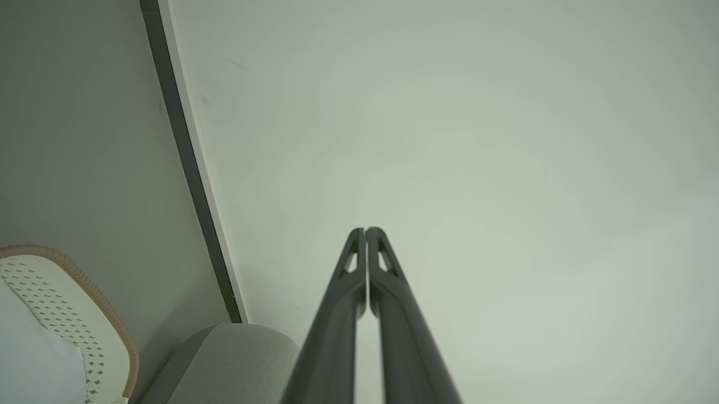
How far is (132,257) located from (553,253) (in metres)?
1.109

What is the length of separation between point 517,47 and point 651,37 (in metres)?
0.296

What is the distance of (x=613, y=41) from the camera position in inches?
21.96

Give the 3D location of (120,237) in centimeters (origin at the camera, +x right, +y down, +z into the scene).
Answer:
(-49.1, 4.7, 54.6)

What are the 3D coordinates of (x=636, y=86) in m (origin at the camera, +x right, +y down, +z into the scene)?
(0.638, -0.297, 0.597)

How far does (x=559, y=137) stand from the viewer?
662mm

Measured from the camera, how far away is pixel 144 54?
0.580m

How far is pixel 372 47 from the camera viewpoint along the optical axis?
0.591 meters

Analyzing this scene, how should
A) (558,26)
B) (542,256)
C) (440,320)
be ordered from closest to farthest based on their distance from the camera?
(558,26)
(542,256)
(440,320)

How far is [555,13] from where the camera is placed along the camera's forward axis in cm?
54.3

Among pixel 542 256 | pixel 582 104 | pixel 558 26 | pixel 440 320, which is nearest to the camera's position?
pixel 558 26

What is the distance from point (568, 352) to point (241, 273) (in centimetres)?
125.6

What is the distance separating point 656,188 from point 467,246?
52.2 centimetres

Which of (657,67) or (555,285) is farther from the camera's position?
(555,285)

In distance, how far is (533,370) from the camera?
1.085 meters

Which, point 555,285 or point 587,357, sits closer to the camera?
point 555,285

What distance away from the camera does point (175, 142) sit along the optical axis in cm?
69.6

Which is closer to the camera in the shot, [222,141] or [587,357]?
[222,141]

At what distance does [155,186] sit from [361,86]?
1.772 ft

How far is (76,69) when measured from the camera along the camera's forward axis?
1.443ft

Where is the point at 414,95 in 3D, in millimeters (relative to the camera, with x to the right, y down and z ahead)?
(127, -278, 633)

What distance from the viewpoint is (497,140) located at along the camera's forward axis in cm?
67.3

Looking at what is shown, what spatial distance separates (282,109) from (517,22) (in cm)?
54.8
